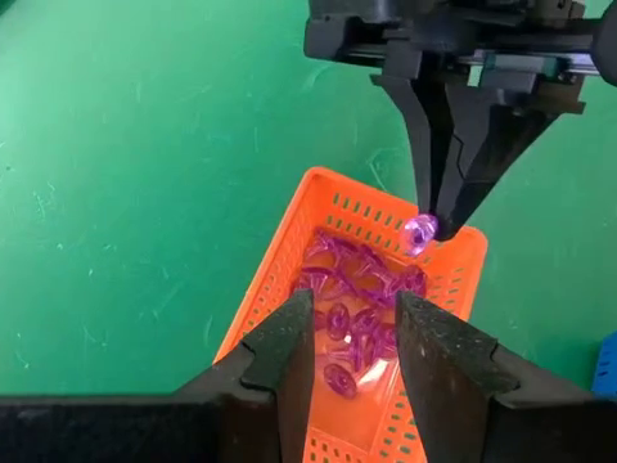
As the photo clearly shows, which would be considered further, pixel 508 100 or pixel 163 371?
pixel 163 371

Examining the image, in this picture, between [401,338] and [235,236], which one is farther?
[235,236]

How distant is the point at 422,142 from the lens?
0.622ft

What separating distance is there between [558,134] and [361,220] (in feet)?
0.643

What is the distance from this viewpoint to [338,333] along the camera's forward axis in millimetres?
267

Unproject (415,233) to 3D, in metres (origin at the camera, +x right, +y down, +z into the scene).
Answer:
(0.051, 0.001, 0.196)

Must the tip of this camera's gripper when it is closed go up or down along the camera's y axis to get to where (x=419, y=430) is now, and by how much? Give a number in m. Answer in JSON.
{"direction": "down", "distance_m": 0.022}

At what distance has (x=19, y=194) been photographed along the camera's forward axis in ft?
0.963

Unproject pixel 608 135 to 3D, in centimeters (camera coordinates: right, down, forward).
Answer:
(24.8, -7.9, 33.6)

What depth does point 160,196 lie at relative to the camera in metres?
0.298

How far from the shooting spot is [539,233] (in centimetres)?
30.3

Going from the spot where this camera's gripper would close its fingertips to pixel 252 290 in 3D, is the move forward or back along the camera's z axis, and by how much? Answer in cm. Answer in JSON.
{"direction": "forward", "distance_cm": 10.9}

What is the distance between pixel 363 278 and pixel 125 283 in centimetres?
15.8

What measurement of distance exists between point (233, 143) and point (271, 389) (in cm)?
27.7

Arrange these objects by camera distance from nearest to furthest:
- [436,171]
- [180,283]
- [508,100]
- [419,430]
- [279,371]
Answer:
[279,371] → [419,430] → [508,100] → [436,171] → [180,283]

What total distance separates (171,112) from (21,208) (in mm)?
125

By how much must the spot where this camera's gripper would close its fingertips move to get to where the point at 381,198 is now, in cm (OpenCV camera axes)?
(3.0, -3.9, 13.4)

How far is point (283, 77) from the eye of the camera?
13.37 inches

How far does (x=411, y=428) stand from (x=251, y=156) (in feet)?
0.693

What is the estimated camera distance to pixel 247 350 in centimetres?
7.2

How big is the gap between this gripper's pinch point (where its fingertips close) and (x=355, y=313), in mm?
168

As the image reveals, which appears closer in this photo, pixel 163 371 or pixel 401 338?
pixel 401 338

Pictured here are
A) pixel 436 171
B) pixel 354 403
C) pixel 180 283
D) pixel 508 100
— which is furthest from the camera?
pixel 180 283

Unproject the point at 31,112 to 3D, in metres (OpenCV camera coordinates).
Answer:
(-0.209, -0.090, 0.317)

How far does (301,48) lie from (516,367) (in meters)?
0.338

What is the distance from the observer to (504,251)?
0.973 ft

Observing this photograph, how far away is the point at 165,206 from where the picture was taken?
0.296 m
